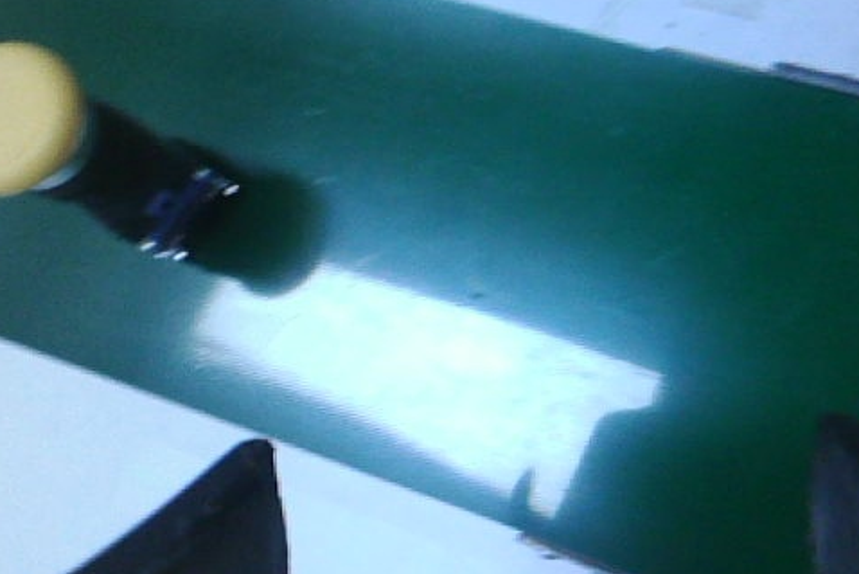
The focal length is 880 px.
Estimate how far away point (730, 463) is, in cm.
23.8
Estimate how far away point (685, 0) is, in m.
0.340
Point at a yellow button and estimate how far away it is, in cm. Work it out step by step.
Pixel: (24, 94)
Opposite edges: (26, 44), (26, 189)
Size in pixels = 189 - 44 = 145 px
Actual size ≈ 3.3 cm
Depth = focal length * actual size / size in pixels = 880 * 3.3 / 145 = 20.0 cm
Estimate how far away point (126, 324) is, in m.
0.269
